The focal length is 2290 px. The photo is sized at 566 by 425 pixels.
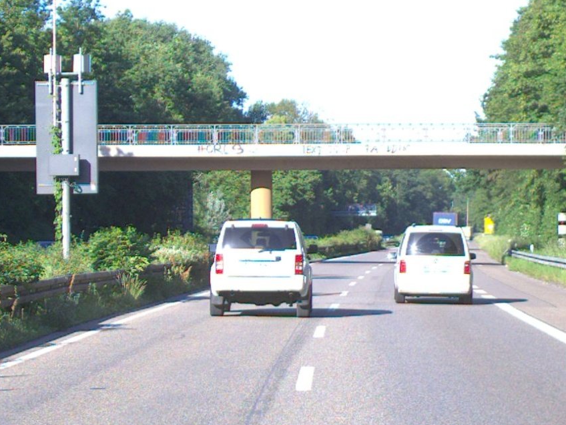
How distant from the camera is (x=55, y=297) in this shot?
3703 cm

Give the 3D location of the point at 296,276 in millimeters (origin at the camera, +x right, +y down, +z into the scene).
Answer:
(234, 1130, 40314)

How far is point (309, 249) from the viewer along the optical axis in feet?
133

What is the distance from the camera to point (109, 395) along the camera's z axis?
20432 mm

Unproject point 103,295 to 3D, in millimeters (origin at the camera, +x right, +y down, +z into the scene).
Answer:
(-3222, 1468, 40878)

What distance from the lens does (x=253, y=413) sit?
19089 mm

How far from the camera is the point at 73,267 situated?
4013 centimetres

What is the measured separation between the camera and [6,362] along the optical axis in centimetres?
2544

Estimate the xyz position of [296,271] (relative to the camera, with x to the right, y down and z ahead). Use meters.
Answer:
(0.23, 1.04, 40.34)

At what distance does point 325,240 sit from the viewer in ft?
136

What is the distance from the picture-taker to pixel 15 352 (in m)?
27.2

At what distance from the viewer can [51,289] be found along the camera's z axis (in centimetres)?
3575
